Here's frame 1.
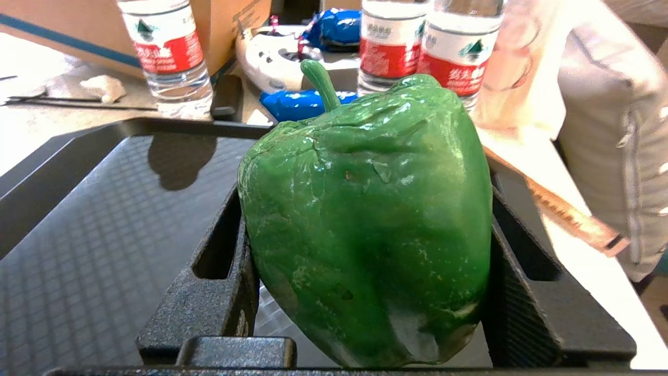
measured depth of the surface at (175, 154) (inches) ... 13.6
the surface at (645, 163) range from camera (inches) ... 16.5
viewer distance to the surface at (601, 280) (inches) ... 9.7
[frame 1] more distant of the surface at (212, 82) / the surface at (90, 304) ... surface at (212, 82)
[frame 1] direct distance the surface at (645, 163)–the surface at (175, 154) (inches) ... 21.8
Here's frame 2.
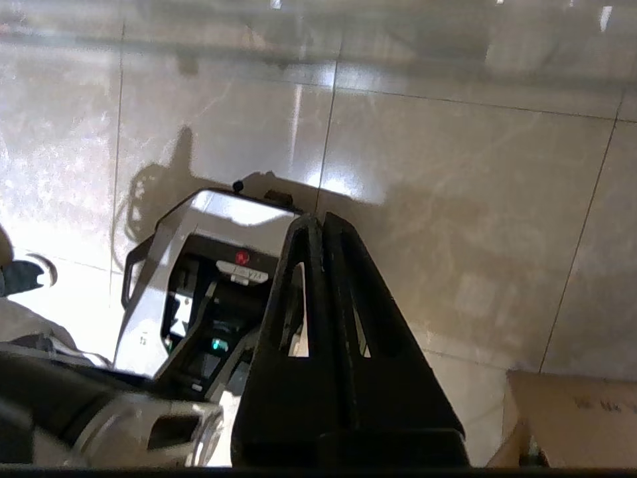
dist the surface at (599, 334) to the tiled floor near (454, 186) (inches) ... 18.5
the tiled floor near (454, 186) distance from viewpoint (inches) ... 41.2
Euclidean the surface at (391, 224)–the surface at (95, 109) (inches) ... 36.7
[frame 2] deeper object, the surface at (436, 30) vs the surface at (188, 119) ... surface at (188, 119)
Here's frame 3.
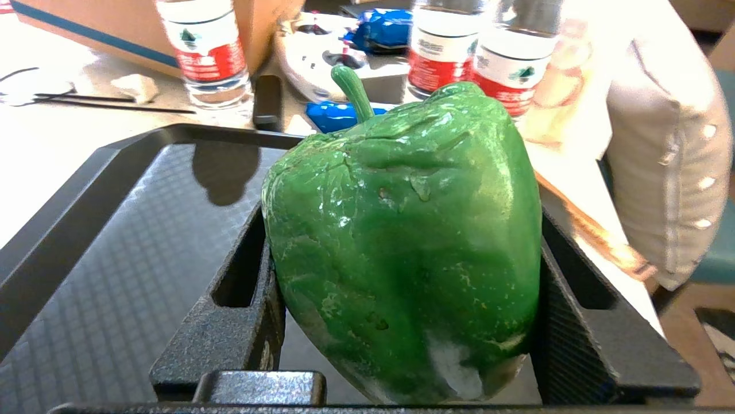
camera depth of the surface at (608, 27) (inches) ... 12.3
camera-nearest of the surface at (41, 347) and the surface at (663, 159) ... surface at (41, 347)
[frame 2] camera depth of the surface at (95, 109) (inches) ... 48.7
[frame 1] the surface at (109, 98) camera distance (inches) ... 16.5
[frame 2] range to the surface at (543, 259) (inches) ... 40.4
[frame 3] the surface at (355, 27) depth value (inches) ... 17.5
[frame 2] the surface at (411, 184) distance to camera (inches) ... 42.1
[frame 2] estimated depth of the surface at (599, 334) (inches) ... 40.4
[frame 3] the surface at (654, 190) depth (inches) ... 19.0
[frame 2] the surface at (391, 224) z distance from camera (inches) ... 43.2
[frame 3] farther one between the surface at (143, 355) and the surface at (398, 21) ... surface at (398, 21)
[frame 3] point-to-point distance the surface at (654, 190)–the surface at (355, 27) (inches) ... 17.2
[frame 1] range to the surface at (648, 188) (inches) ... 17.6
